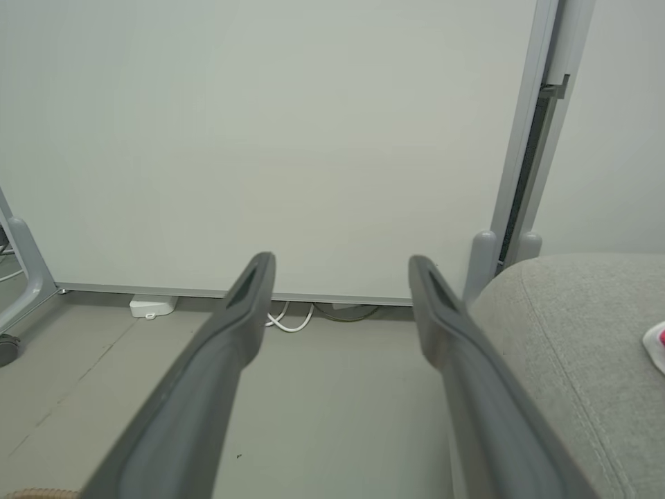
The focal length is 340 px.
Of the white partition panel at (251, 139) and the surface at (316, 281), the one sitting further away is the surface at (316, 281).
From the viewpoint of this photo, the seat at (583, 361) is 0.224 m away.
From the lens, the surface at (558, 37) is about 0.451 m away.
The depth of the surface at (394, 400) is 0.589 m.
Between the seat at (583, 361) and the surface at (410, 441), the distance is 0.378 m.
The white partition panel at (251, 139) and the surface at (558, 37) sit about 0.484 m from each other.
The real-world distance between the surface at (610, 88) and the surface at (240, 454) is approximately 0.777 m.
